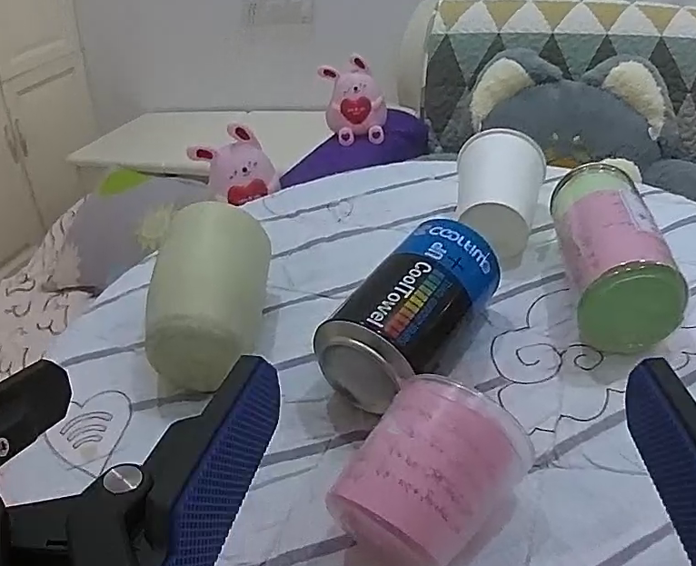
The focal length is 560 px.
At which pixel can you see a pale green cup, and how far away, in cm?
(206,294), 31.3 cm

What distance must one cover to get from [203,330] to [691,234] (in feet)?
1.177

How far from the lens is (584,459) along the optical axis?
0.245m

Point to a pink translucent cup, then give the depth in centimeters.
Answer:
(429, 471), 20.2 centimeters

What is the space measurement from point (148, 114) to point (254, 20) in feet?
1.929

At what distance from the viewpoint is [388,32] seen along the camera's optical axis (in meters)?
1.297

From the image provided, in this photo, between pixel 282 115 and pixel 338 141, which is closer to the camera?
pixel 338 141

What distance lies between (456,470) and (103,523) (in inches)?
6.10

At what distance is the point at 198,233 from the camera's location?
1.133ft

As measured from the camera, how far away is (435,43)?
1079 millimetres

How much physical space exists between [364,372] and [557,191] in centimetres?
20.2

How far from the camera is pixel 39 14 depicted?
1611 millimetres

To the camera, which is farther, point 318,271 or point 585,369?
point 318,271

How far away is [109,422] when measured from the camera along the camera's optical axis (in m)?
0.311

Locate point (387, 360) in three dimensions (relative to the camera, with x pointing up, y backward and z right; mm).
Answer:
(-37, -266, 18)

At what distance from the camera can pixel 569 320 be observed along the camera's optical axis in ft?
1.085

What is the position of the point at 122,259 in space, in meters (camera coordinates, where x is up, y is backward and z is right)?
(0.041, -1.184, -0.507)

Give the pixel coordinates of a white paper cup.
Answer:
[502, 185]

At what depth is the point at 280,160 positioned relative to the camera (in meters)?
1.274

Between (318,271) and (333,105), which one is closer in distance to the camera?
(318,271)
